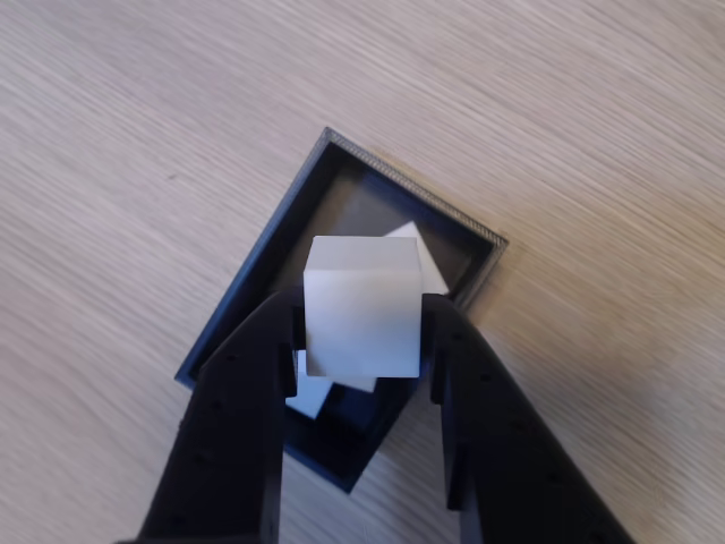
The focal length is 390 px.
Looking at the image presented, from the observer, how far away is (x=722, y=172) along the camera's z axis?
0.161 metres

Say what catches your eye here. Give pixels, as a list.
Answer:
- open box (354, 206)
